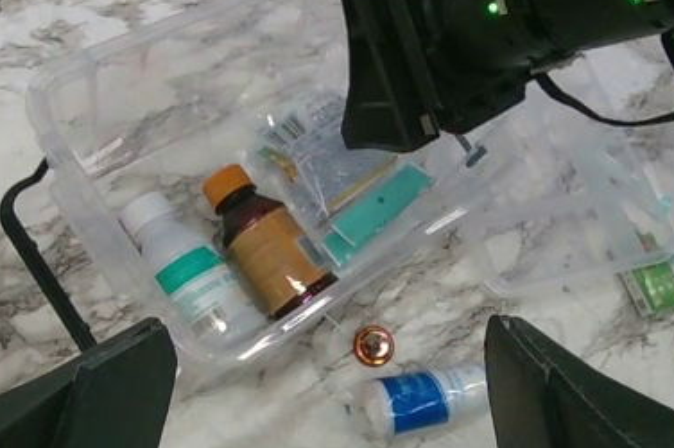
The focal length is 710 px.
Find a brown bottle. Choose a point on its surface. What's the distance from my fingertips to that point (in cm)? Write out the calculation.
Where the fingertips would meet: at (327, 331), depth ~ 14.9 cm
Brown bottle: at (269, 248), depth ~ 40.2 cm
Forward = object depth - fingertip depth = 40.2 - 14.9 = 25.3 cm
Right of the fingertips ~ -4.5 cm
Down from the fingertips ~ -1.6 cm
Distance = sqrt(forward**2 + right**2 + down**2) = sqrt(25.3**2 + (-4.5)**2 + (-1.6)**2) = 25.7 cm
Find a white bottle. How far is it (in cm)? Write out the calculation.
Pixel: (420, 400)
Edge pixels: (418, 374), (426, 427)
Size in the image = sqrt((426 - 418)**2 + (427 - 374)**2) = 54 px
Physical size ~ 3.1 cm
Distance from the camera = focal length * physical size / size in the image = 710 * 3.1 / 54 = 40.8 cm
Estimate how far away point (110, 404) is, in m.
0.11
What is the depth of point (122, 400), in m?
0.12
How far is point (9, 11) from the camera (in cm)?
45.3
